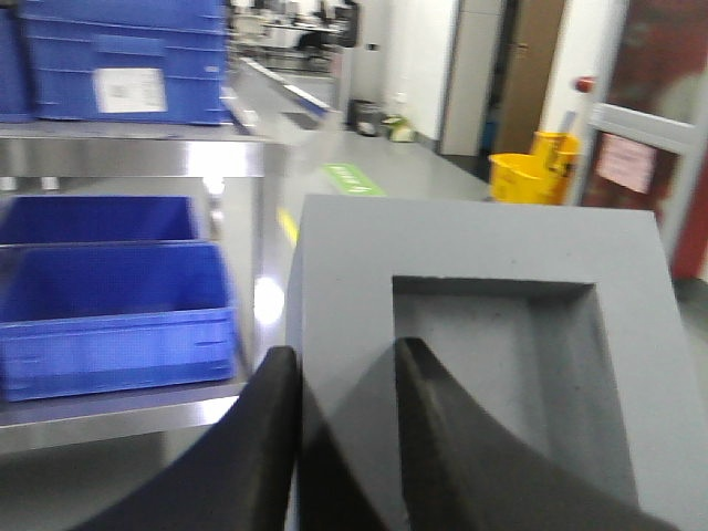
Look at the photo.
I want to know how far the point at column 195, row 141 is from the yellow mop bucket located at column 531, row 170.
2.722 m

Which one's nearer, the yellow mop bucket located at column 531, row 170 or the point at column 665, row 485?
the point at column 665, row 485

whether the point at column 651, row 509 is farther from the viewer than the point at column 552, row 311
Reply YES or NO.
NO

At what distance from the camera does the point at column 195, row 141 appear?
0.817 m

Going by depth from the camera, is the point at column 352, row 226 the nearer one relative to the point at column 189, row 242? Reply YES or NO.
YES

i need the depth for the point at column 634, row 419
0.122 m

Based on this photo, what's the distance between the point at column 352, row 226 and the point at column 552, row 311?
0.056 m

